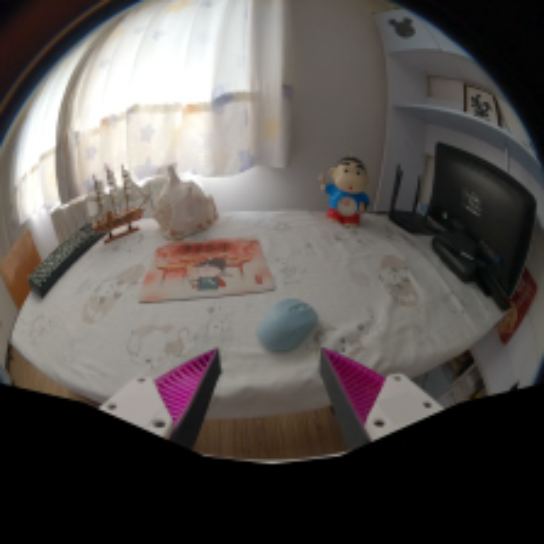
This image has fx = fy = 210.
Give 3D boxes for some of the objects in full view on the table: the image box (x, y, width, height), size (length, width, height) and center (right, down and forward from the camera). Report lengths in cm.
light blue computer mouse: [257, 299, 61, 53]; [8.2, 5.5, 4.1]; [2.3, 7.7, 29.1] cm

